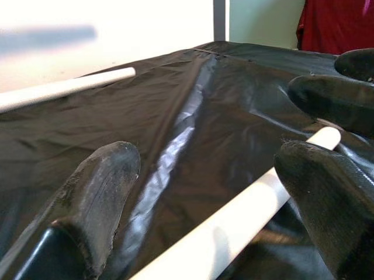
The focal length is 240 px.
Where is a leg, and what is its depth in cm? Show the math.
Pixel: (233, 227)
Endpoints: (201, 223), (231, 261)
Size in pixels = √((231 − 201)² + (261 − 223)²) = 48 px
Actual size ≈ 3.0 cm
Depth = focal length × actual size / size in pixels = 240 × 3.0 / 48 = 15.0 cm
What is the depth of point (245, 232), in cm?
16.3
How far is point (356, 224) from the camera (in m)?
0.061
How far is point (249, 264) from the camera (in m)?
0.166
